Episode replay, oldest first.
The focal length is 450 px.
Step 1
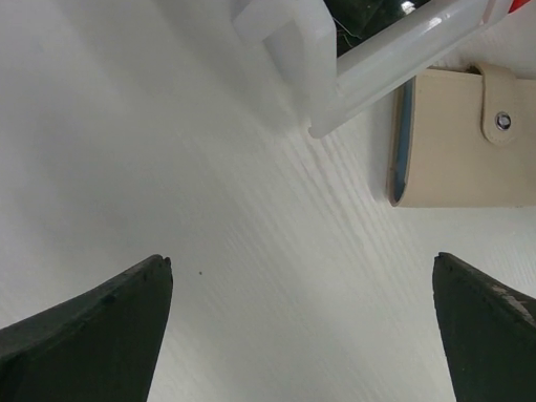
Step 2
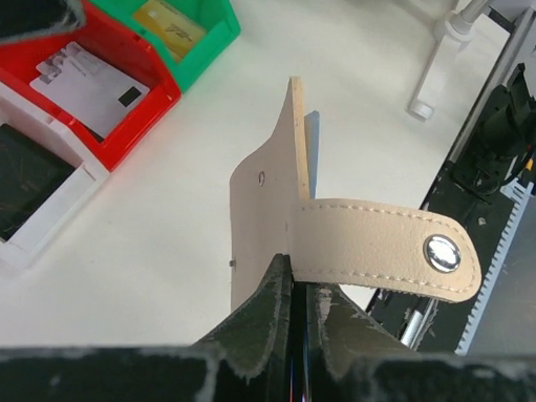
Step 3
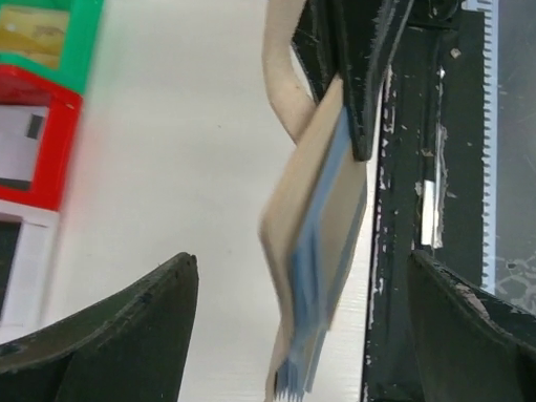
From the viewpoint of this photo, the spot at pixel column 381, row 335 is 44 cm away.
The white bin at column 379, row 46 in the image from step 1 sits 20 cm from the camera.
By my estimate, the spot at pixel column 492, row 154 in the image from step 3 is 48 cm from the camera.
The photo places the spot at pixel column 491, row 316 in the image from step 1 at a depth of 10 cm.
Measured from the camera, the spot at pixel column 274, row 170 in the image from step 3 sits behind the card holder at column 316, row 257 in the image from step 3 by 34 cm.
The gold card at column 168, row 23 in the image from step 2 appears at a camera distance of 57 cm.
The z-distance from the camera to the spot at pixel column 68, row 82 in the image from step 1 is 20 cm.
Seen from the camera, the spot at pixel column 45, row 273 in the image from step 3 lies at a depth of 44 cm.
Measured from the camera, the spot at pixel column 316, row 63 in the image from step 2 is 61 cm away.
